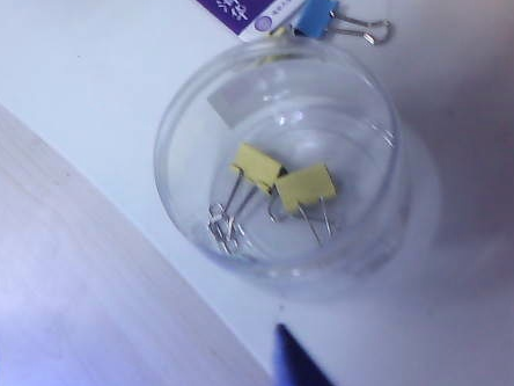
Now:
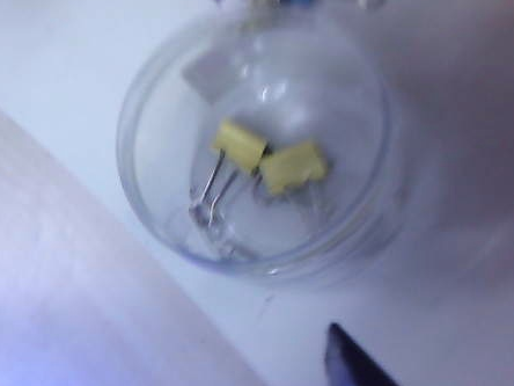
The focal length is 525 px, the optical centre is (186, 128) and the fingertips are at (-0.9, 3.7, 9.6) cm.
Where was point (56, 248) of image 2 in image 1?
[73, 263]
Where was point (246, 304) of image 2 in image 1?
[260, 311]
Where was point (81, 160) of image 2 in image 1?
[110, 176]
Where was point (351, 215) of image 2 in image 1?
[359, 230]
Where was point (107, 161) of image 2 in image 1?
[138, 177]
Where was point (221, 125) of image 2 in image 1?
[241, 147]
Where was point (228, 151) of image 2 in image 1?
[247, 170]
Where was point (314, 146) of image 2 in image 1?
[326, 168]
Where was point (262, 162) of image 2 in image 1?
[278, 181]
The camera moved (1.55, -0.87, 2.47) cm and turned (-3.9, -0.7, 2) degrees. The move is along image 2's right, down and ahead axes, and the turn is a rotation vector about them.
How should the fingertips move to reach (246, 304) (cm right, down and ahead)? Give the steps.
In image 1: (260, 311)
Lens distortion: small
With the camera's turn undone = (260, 311) rotated by (3.9, 0.7, -2) degrees = (271, 269)
Disparity in y = 269 − 304 = -35 px
Pixels from centre = 269 − 128 = 141 px
Depth = (focal length × move down − pixels from centre × move ahead) ÷ disparity = (525 × (-0.87) − 141 × 2.47) ÷ (-35) = (-456.75 − 348.27) ÷ (-35) = -805.02 ÷ (-35) = 23.0 cm
Right of the camera = (x − centre x) × depth ÷ focal length = (246 − 186) × 23.0 ÷ 525 = 2.6 cm
Down from the camera = (y − centre y) × depth ÷ focal length = (304 − 128) × 23.0 ÷ 525 = 7.7 cm
From the fingertips = (right, down, depth) − fingertips = (2.6, 7.7, 23.0) − (-0.9, 3.7, 9.6) = (3.5, 4.0, 13.4) cm
Would closing now pinch that exact spot? no
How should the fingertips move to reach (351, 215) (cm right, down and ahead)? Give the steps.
In image 1: (359, 230)
Lens distortion: small
With the camera's turn undone = (359, 230) rotated by (3.9, 0.7, -2) degrees = (367, 188)
Disparity in y = 188 − 215 = -27 px
Pixels from centre = 188 − 128 = 60 px
Depth = (focal length × move down − pixels from centre × move ahead) ÷ disparity = (525 × (-0.87) − 60 × 2.47) ÷ (-27) = (-456.75 − 148.2) ÷ (-27) = -604.95 ÷ (-27) = 22.4 cm
Right of the camera = (x − centre x) × depth ÷ focal length = (351 − 186) × 22.4 ÷ 525 = 7.0 cm
Down from the camera = (y − centre y) × depth ÷ focal length = (215 − 128) × 22.4 ÷ 525 = 3.7 cm
From the fingertips = (right, down, depth) − fingertips = (7.0, 3.7, 22.4) − (-0.9, 3.7, 9.6) = (7.9, 0.0, 12.8) cm
Would closing now pinch that exact spot? no
